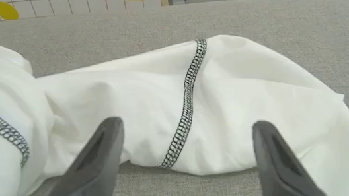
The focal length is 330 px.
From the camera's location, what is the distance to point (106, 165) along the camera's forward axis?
8.8cm

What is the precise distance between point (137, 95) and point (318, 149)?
11.5 centimetres

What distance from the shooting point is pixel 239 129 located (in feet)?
0.636

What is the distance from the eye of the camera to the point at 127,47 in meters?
0.310

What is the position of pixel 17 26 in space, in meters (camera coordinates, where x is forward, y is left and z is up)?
(0.359, 0.175, 0.080)

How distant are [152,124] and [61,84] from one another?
6.3 cm

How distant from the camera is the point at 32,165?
7.09 inches

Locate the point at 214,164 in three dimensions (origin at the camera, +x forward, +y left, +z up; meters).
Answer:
(0.193, -0.024, -0.040)

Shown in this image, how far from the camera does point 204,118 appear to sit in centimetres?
20.1

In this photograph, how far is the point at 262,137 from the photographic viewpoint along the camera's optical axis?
9.7 cm

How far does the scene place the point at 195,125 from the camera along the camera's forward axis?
0.649 feet

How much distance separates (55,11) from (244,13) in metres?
0.653

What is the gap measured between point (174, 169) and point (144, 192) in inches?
0.95

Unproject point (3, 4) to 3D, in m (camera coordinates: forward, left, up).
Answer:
(0.842, 0.449, 0.246)

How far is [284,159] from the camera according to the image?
88 millimetres

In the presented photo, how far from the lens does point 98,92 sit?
19.6 cm

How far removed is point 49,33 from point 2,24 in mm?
72

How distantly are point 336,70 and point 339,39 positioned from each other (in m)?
0.060
